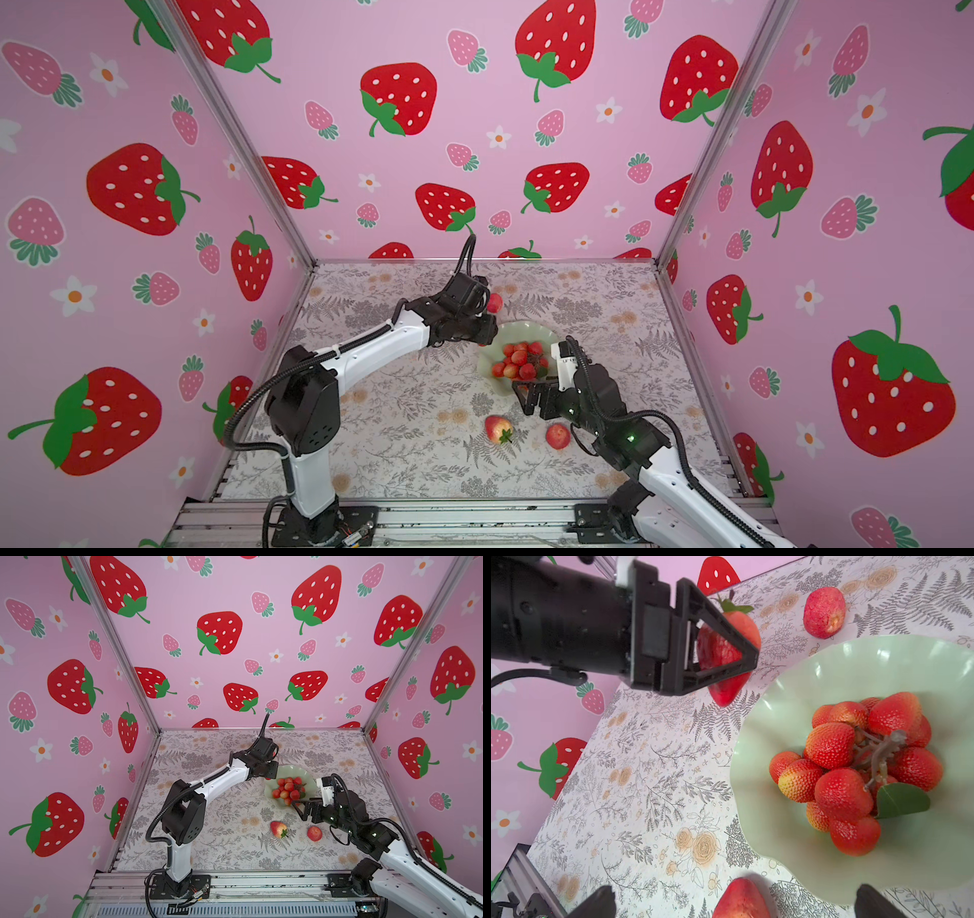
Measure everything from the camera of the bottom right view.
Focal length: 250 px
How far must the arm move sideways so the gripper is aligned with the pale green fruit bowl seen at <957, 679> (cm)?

18.1cm right

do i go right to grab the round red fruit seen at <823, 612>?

yes

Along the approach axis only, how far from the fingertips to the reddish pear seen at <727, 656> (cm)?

12.7cm

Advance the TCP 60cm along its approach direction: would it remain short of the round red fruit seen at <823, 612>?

no

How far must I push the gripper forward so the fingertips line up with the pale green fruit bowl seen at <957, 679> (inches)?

5.5in

